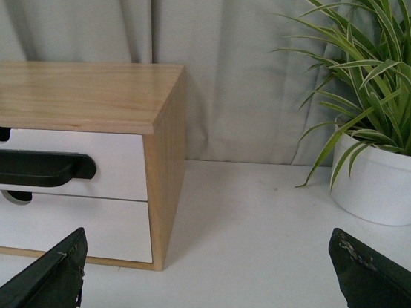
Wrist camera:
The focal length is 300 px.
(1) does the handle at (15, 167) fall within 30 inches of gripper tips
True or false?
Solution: true
